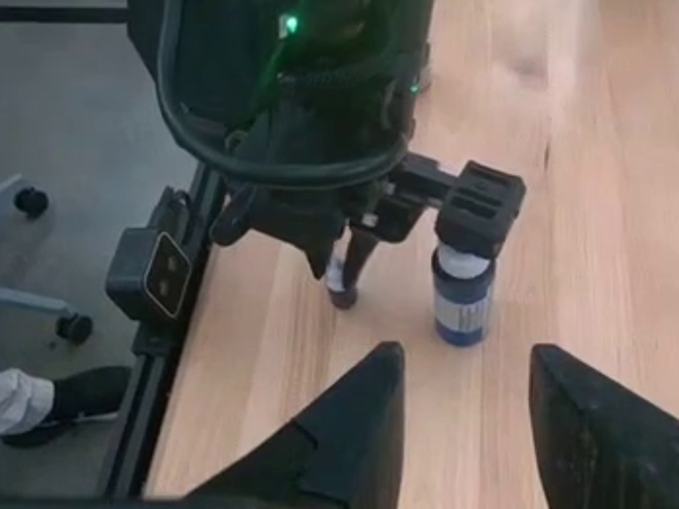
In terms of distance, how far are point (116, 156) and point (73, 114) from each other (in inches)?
9.04

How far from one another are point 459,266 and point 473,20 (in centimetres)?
31.6

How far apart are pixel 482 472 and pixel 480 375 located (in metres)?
0.059

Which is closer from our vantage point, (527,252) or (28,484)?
(527,252)

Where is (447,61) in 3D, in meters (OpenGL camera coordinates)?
(0.092, 0.161, -0.530)

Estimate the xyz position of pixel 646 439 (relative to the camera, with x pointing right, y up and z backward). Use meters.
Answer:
(0.035, -0.021, -0.067)

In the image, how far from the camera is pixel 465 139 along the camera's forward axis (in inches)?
18.96

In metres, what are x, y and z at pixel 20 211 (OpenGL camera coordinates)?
(-0.760, 0.101, -1.617)

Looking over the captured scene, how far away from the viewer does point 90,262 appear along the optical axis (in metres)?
1.513

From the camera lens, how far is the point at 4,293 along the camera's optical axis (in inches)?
52.66

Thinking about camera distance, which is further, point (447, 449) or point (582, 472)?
point (447, 449)

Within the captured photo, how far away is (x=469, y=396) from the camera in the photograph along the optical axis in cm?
37.3

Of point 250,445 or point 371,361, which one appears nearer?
point 371,361

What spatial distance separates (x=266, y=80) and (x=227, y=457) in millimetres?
243

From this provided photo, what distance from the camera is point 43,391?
1215 millimetres

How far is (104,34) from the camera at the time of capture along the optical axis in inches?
77.54

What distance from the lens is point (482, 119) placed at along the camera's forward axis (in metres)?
0.490

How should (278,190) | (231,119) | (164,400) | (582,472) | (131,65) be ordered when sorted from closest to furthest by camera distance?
(582,472) < (231,119) < (278,190) < (164,400) < (131,65)

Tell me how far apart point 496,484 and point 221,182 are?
0.294 meters

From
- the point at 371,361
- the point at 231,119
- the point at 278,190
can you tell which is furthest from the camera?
the point at 278,190

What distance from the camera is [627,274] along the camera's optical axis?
400mm

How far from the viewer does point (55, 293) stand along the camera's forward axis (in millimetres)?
1479

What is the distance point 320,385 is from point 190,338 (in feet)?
0.313
